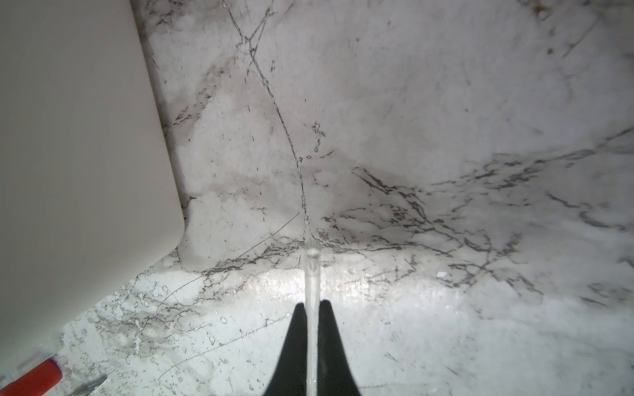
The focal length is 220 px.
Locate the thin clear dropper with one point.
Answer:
(311,271)

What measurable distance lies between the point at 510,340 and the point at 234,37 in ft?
0.651

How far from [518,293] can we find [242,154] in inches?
6.00

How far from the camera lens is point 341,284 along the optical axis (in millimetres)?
128

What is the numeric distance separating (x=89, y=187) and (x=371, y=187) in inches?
4.98

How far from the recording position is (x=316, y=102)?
11.2 cm

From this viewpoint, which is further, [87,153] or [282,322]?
[282,322]

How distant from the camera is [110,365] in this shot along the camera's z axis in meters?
0.216

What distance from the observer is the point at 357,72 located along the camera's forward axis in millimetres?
104

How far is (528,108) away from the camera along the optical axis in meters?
0.089

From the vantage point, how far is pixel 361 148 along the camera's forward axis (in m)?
0.110

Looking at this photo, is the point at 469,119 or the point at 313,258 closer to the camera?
the point at 469,119

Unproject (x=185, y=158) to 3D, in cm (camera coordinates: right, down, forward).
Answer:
(-7.8, -1.9, 14.2)

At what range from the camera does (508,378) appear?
0.111m

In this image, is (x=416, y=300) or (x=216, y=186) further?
(x=216, y=186)

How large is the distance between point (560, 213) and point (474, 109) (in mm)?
54

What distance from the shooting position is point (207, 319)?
0.541 feet

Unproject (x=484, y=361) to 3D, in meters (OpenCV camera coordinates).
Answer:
(0.090, 0.082, 0.113)
